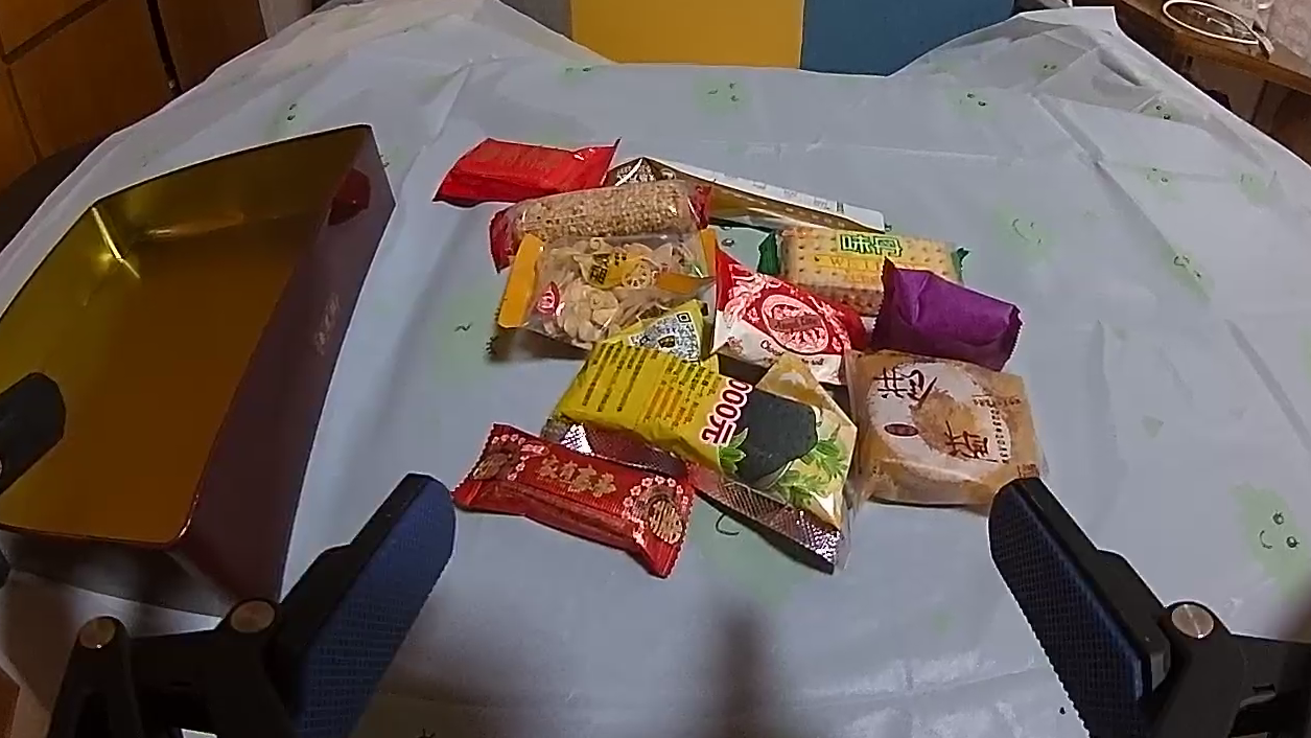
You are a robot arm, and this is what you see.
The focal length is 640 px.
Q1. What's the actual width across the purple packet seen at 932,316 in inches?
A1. 1.2 inches.

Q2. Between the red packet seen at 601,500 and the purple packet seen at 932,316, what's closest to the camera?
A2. The red packet.

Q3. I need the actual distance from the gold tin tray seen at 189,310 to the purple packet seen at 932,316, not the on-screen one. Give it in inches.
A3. 15.9 inches.

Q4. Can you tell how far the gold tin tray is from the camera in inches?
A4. 11.3 inches.

